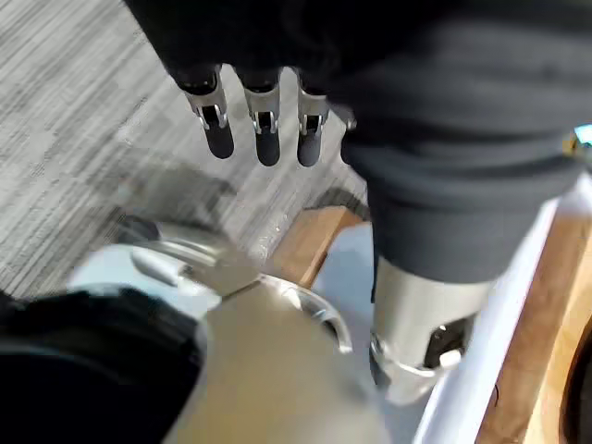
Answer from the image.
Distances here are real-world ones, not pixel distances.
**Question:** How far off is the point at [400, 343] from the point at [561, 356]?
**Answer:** Approximately 19.9 cm.

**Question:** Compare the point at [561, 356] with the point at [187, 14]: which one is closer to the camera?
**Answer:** The point at [187, 14].

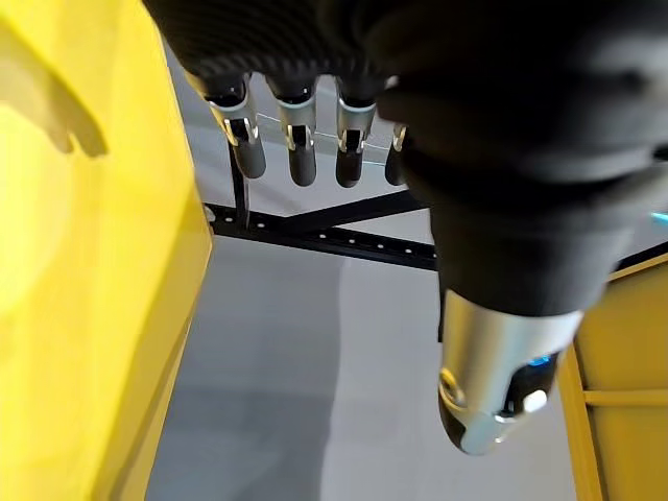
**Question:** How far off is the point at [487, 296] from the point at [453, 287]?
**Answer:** Approximately 0.8 cm.

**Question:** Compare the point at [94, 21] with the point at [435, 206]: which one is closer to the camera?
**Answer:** The point at [435, 206].

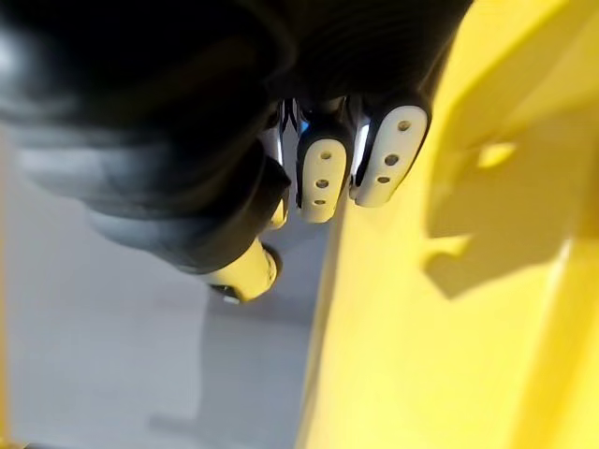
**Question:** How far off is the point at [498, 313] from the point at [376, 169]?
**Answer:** Approximately 9.7 cm.

